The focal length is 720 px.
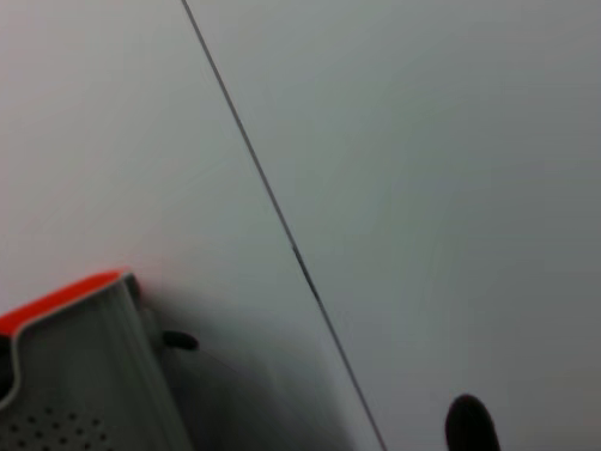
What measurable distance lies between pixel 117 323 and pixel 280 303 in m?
0.123

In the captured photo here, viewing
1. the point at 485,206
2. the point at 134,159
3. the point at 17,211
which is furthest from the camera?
the point at 17,211

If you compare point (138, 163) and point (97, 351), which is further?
point (138, 163)

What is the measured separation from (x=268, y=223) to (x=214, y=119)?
84 millimetres

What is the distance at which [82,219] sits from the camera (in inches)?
25.17

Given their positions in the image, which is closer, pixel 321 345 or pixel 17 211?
pixel 321 345

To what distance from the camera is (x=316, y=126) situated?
476 mm

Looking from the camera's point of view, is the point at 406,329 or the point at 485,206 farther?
the point at 406,329

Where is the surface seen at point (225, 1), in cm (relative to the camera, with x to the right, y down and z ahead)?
(-4.9, -14.7, 47.7)

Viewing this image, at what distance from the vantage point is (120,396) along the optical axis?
485 millimetres

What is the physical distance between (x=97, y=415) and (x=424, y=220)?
0.798 ft

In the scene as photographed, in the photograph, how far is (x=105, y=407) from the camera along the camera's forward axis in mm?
477

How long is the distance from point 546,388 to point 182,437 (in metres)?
0.249

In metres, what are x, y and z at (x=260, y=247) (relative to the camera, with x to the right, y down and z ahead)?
(-0.030, 0.016, 0.542)

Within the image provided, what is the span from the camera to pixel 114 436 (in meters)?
0.477

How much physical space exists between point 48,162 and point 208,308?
19.6 cm

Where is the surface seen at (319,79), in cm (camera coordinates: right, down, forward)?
(1.2, -9.3, 46.2)

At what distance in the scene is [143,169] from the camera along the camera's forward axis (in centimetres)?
57.4

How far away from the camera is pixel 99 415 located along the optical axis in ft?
1.553

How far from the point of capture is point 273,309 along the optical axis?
55.9 cm

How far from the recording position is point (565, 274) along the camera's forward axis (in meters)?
0.427

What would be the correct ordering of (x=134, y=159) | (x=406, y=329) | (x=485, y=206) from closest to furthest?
(x=485, y=206), (x=406, y=329), (x=134, y=159)

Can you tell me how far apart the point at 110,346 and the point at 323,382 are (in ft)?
0.548
